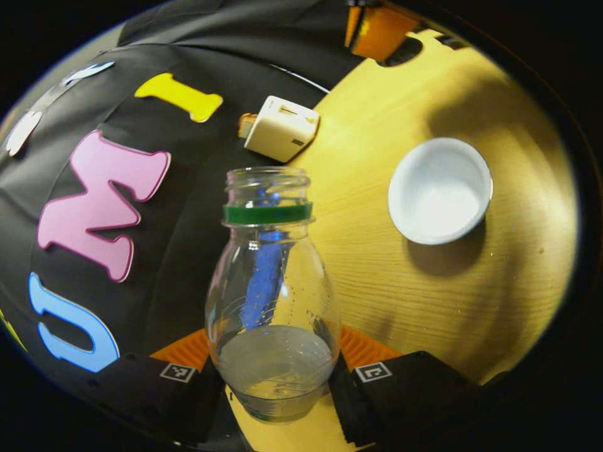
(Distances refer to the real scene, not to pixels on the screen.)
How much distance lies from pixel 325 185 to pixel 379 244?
185 mm

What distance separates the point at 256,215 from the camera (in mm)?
72

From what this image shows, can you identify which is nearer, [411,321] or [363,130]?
[411,321]

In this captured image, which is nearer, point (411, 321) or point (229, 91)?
point (411, 321)

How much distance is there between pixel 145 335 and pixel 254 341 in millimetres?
496

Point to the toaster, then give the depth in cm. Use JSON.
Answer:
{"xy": [281, 127], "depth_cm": 41.5}

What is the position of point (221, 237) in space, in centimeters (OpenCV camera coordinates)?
(-19.8, 3.3, 47.0)

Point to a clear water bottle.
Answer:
(276, 276)

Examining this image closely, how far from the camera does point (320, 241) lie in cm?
31.6

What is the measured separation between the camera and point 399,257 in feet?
0.57

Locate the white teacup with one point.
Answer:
(440, 189)

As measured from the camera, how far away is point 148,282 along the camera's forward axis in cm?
34.4

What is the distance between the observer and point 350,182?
0.28 meters

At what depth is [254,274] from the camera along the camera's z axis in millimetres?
72

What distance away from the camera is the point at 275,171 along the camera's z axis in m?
0.07

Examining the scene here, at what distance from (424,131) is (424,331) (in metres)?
0.21

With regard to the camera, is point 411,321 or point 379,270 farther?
point 379,270

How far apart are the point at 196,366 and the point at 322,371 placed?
5.7 cm

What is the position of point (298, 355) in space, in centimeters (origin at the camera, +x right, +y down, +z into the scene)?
(0.1, 5.9, 6.6)

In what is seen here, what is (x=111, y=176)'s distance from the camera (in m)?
0.30
